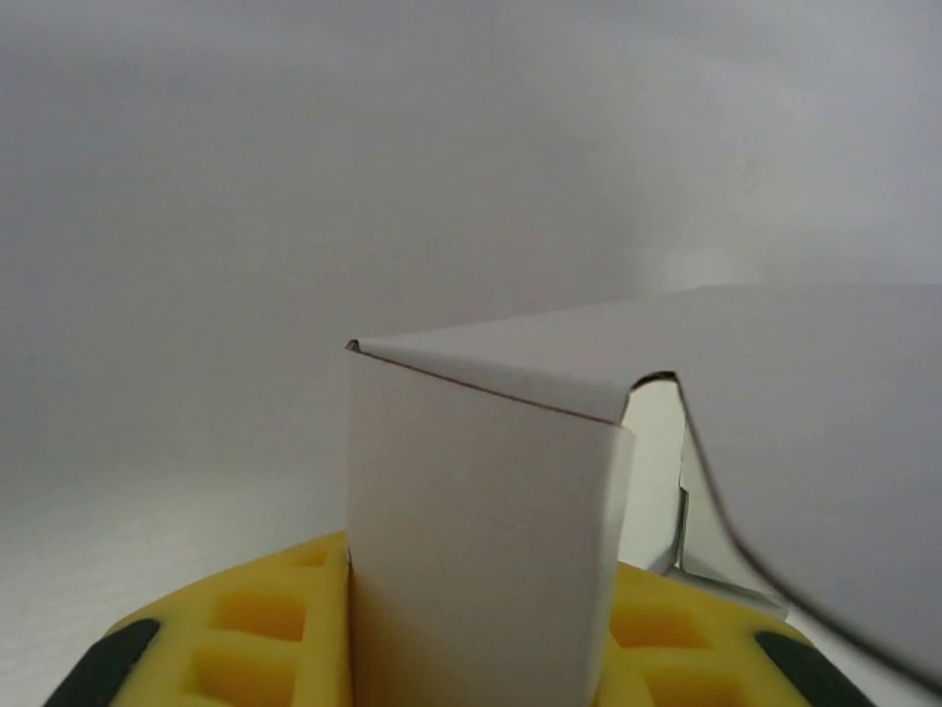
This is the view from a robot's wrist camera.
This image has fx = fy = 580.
Query: What's the distance to the paper box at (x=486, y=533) from the camera position? Report lengths in inches. Tell me briefly.
Result: 2.4 in.
Query: In the hand cam, gripper up or down to aim squarely at the paper box? Answer in a sentence.
Result: Camera frame says up.
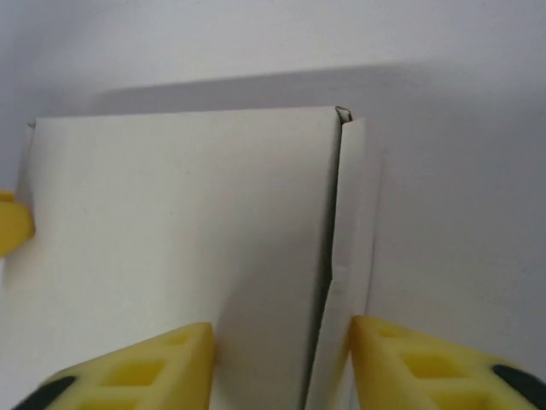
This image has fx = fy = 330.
Query: What's the distance to the box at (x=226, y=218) from the camera position? Report lengths in inches. Tell me briefly.
Result: 3.8 in.
Query: In the hand cam, gripper up or down to aim squarely at the box? Answer in a sentence.
Result: Camera frame says up.
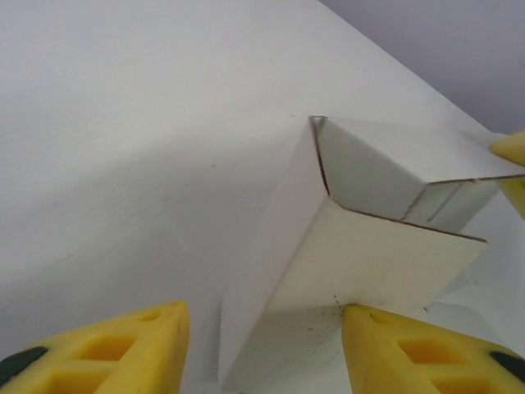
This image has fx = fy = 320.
Query: What's the distance to the paper box at (x=321, y=254) from the camera position? Report lengths in inches. Tell me briefly.
Result: 2.9 in.
Query: In the hand cam, gripper up or down to aim squarely at the paper box at (x=321, y=254)? Answer in a sentence.
Result: Camera frame says up.
